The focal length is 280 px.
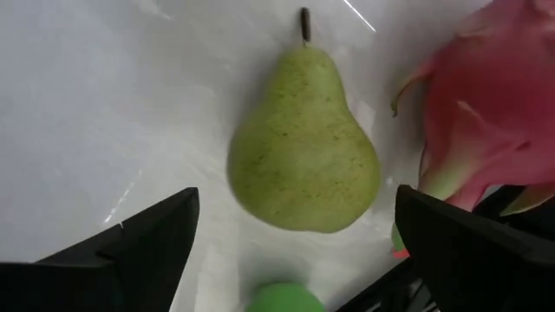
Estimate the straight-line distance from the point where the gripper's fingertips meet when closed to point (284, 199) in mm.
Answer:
19

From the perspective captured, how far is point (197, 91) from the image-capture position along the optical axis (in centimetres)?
17.2

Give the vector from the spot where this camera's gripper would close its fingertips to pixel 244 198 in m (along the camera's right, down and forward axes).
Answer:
(-0.024, 0.002, 0.022)

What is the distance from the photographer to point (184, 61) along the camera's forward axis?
0.533 feet

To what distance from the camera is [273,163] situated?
0.407 feet

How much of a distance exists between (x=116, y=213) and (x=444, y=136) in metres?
0.23

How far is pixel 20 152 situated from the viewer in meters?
0.18

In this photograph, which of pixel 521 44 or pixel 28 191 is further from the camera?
pixel 28 191

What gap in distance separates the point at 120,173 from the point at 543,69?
0.771 feet

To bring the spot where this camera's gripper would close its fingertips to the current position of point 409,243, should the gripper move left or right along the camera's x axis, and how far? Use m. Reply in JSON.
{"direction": "right", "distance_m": 0.036}

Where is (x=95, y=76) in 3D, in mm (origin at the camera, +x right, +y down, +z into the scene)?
(-104, -45, 163)

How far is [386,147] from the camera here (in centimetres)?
20.1

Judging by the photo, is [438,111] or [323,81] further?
[438,111]

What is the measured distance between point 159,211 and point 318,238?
0.18 metres

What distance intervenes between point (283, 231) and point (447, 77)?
0.529ft

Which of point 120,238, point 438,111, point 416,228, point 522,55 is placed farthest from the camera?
point 438,111

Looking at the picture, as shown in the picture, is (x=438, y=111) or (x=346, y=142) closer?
(x=346, y=142)

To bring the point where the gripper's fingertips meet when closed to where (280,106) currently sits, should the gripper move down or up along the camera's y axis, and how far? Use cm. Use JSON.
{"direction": "up", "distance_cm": 4.0}

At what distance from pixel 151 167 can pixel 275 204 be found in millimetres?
111

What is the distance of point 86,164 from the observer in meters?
0.19

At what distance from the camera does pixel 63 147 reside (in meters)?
0.18

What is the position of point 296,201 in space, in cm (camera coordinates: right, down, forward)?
(0.9, 2.1, 12.7)

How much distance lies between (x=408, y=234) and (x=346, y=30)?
11.7 centimetres

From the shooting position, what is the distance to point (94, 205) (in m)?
0.21

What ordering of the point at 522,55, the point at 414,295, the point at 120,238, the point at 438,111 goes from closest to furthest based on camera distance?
the point at 120,238 → the point at 522,55 → the point at 438,111 → the point at 414,295

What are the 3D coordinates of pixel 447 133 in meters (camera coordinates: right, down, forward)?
(0.091, -0.010, 0.148)

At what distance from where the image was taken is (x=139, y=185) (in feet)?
0.67
